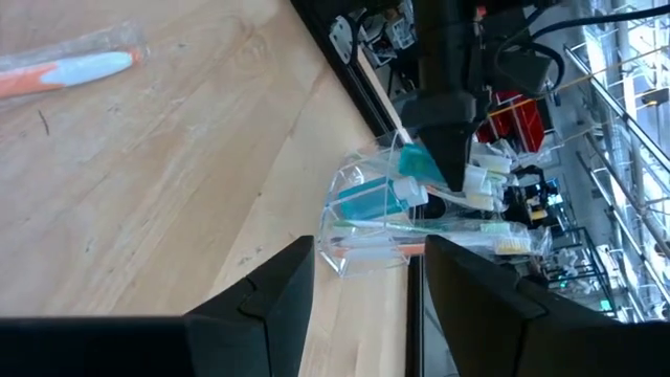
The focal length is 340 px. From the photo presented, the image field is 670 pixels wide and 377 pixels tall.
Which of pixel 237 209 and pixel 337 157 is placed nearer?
pixel 237 209

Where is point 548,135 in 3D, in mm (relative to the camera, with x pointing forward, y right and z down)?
(4729, 2968, -777)

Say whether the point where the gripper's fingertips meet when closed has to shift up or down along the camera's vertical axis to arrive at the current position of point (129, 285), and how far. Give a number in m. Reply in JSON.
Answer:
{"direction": "down", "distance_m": 0.033}

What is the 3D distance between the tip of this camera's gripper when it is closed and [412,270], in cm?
44.5

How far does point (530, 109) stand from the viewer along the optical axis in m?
4.389

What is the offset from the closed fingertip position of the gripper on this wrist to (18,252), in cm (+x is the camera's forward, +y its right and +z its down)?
(4.1, -15.3, 0.9)

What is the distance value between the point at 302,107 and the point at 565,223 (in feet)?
18.232

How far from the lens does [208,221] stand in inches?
9.55

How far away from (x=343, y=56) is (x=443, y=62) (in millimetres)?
247

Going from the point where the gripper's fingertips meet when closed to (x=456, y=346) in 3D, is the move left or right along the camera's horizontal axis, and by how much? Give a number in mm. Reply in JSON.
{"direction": "right", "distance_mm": 19}

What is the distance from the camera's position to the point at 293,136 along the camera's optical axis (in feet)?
1.215

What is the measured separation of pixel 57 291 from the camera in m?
0.157

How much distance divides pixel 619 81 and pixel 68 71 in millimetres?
5508

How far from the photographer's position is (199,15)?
299 mm

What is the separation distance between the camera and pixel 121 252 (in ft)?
0.611

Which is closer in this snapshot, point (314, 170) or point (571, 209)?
point (314, 170)

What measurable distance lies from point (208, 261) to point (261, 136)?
0.444 ft

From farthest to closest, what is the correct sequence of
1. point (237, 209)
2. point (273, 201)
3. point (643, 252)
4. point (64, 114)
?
point (643, 252) > point (273, 201) > point (237, 209) > point (64, 114)

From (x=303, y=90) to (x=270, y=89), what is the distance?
2.72 inches

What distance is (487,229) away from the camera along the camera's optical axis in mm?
329

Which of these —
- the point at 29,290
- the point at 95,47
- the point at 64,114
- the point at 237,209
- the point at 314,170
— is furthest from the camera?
the point at 314,170

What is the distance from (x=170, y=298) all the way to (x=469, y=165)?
31.4cm

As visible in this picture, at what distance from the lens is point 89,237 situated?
0.175 m

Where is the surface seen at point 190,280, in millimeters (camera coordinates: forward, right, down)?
(216, -94, 57)

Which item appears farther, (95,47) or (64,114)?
(95,47)

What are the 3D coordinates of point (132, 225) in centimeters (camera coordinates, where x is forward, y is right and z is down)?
(19.6, -11.8, 2.0)

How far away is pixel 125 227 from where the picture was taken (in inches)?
7.56
